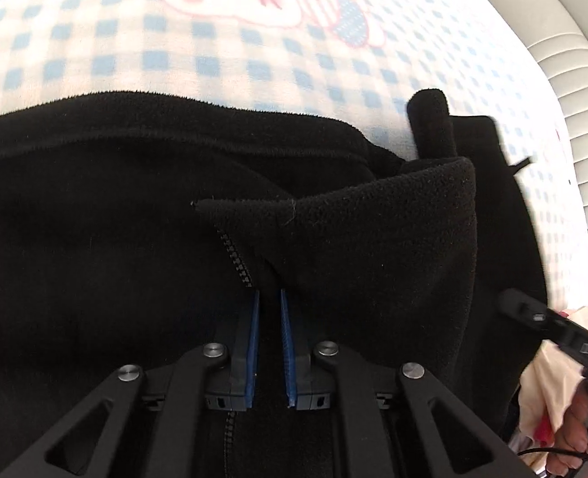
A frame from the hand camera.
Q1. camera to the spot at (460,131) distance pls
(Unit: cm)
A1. The range from the camera to the spot at (460,131) is 18.0 centimeters.

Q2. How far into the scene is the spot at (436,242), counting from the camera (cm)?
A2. Relative to the camera, the spot at (436,242) sits at a depth of 10.5 centimeters.

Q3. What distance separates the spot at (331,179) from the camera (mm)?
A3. Relative to the camera, the spot at (331,179) sits at a depth of 144 millimeters.

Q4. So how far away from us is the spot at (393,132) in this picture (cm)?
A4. The camera sees the spot at (393,132) at a depth of 16.4 centimeters.

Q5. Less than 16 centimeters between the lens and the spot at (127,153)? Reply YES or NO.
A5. YES.

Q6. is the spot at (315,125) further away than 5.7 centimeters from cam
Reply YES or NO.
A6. YES.

